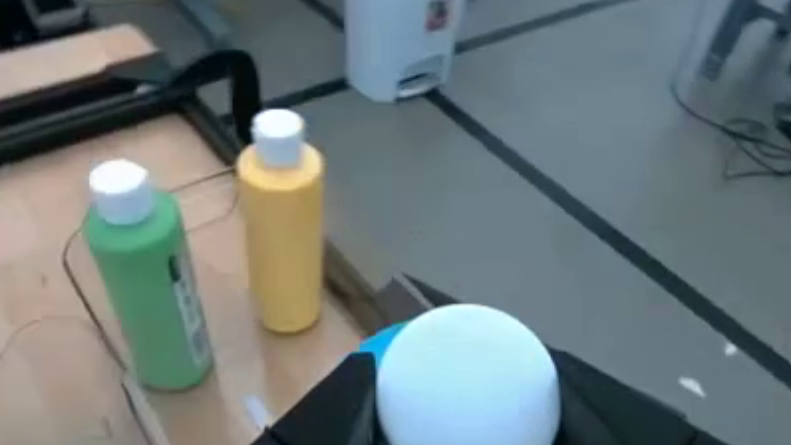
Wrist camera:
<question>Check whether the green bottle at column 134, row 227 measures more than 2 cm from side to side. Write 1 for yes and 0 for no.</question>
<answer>1</answer>
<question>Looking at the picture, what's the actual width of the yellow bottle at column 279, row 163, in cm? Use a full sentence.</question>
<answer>The yellow bottle at column 279, row 163 measures 4.6 cm across.</answer>
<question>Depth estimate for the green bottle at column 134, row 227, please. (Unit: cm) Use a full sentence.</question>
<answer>The distance between the lens and the green bottle at column 134, row 227 is 32.5 cm.</answer>
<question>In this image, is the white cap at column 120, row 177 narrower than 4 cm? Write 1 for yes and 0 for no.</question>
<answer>1</answer>
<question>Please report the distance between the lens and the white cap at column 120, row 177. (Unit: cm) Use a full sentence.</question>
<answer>From the viewpoint of this photo, the white cap at column 120, row 177 is 32.0 cm away.</answer>
